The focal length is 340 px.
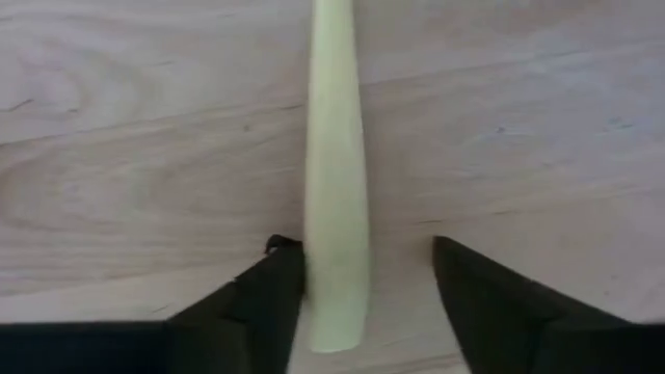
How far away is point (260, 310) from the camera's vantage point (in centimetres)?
6.6

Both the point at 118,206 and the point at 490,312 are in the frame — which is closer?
the point at 490,312

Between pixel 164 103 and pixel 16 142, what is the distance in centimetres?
4.4

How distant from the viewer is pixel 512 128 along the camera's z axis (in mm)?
98

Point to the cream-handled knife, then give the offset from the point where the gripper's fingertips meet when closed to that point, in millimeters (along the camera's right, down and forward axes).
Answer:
(337, 187), offset (-10, -20, -20)

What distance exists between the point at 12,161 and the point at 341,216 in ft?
0.311

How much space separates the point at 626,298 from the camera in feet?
0.357

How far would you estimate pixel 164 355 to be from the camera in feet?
0.121

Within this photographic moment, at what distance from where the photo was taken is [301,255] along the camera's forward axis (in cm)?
9.9

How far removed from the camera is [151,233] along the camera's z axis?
0.100 meters

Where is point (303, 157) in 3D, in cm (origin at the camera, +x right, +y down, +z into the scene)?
(-0.9, -0.9, 9.7)

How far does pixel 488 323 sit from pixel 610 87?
0.258 feet

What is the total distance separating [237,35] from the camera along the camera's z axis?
91 mm

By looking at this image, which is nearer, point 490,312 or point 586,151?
point 490,312

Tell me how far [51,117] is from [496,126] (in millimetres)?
127

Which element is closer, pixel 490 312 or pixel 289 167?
pixel 490 312

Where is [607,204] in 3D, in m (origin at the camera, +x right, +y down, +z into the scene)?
(0.084, 0.004, 0.103)

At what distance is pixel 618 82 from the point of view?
0.097 m
